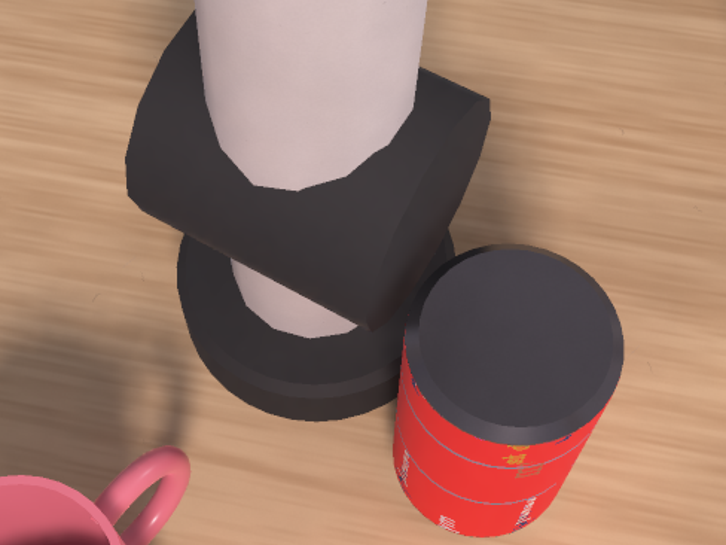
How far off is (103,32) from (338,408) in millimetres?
220

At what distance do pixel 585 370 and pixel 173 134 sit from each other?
143mm

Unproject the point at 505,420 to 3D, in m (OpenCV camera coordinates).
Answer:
(0.041, 0.043, 0.367)

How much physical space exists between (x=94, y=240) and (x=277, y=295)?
0.12 m

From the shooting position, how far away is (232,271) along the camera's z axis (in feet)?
1.59

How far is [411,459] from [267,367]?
68 millimetres

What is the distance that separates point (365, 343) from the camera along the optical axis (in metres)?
0.47

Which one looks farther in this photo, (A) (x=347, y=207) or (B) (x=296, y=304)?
(B) (x=296, y=304)

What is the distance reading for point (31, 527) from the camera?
0.44 meters

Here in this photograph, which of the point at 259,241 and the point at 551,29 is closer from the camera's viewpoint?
the point at 259,241

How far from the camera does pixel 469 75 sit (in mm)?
565

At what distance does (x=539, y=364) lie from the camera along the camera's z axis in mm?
375

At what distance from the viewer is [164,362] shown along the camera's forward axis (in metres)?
0.50

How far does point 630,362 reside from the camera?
507mm

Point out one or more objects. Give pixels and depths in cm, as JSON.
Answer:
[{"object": "can", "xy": [502, 386], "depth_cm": 37.2}]

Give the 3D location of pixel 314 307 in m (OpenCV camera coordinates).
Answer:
(-0.017, 0.013, 0.447)

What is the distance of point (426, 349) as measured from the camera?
377mm
